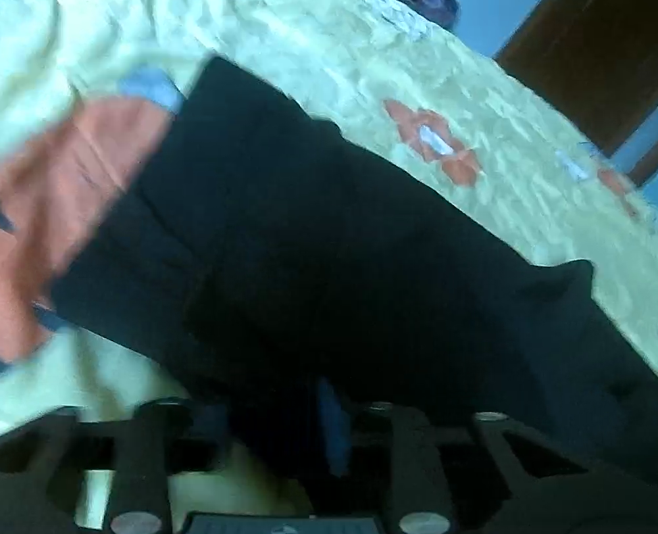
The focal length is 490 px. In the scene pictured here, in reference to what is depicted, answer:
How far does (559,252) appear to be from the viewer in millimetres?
388

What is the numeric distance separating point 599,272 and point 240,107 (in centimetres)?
35.8

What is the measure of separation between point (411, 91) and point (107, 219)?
0.327m

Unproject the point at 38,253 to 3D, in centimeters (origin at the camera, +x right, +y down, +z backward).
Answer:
(-10.5, -0.5, -15.6)

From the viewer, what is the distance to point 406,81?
17.27 inches

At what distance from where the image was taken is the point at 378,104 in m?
0.373

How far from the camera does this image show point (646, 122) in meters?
2.259

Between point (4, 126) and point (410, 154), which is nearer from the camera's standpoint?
point (4, 126)

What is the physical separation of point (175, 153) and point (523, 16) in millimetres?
2558

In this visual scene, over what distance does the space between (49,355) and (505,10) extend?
103.83 inches

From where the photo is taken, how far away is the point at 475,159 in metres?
0.406

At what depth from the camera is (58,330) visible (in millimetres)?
145

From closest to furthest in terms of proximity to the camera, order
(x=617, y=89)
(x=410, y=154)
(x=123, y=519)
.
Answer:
(x=123, y=519)
(x=410, y=154)
(x=617, y=89)

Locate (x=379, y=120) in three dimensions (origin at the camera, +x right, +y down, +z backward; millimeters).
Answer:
(39, -110, -355)

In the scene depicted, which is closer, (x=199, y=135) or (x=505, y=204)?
(x=199, y=135)

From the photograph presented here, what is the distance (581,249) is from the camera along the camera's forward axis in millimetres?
423

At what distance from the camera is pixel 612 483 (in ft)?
0.213

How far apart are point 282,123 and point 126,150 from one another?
85 millimetres

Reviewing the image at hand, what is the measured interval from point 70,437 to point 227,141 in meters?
0.182

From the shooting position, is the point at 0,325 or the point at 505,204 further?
the point at 505,204

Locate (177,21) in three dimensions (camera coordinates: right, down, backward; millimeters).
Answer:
(-102, -172, -299)

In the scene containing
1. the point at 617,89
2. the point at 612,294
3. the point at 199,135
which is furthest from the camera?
the point at 617,89

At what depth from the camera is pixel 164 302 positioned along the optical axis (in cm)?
17.1
